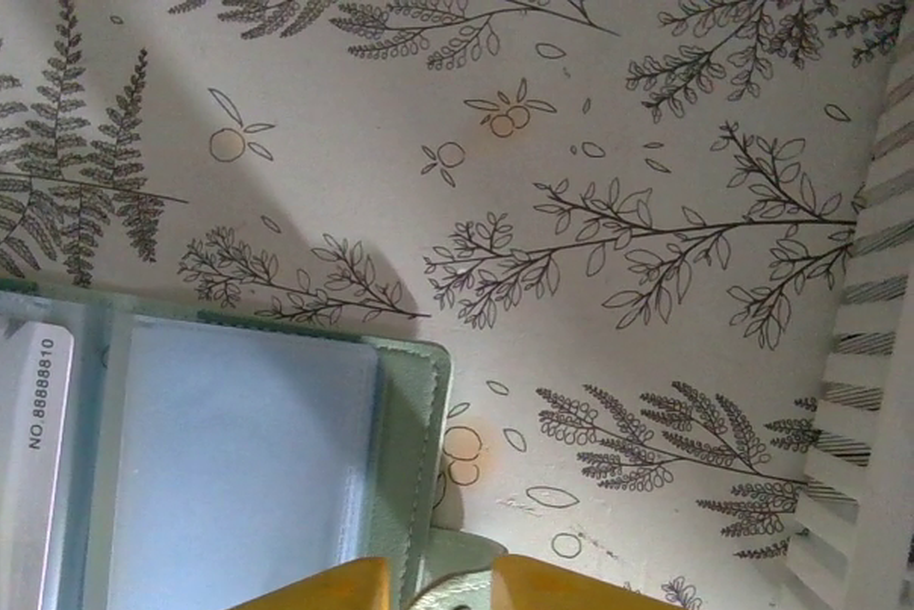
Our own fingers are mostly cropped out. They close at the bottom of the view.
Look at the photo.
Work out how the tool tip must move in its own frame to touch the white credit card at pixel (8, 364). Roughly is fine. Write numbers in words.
Left by ten centimetres; up by two centimetres; forward by five centimetres.

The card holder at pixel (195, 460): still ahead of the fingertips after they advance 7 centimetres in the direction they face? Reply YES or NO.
NO.

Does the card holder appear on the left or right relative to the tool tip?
Left.

